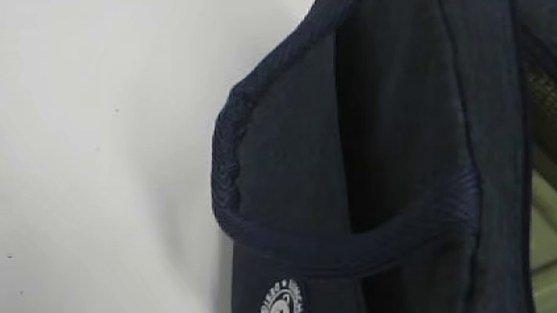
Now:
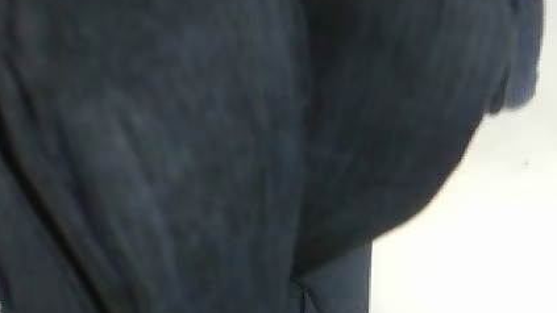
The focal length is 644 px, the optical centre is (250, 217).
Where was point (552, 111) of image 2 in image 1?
out of view
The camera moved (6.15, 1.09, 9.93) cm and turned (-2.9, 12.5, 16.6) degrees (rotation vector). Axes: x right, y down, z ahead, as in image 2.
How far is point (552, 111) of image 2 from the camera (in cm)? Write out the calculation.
Same point in image 1: out of view, so can't triangulate
Estimated depth ≈ 30.9 cm
